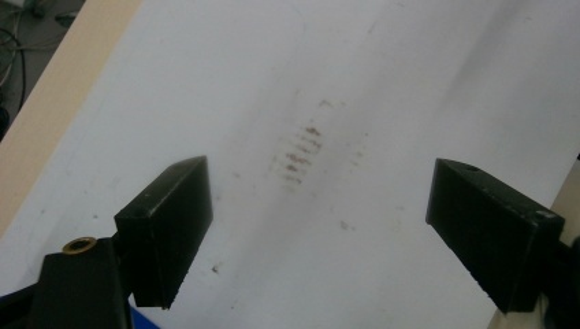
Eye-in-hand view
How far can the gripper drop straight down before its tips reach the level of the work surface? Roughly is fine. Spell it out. twenty centimetres
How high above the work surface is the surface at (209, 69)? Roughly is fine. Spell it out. zero centimetres
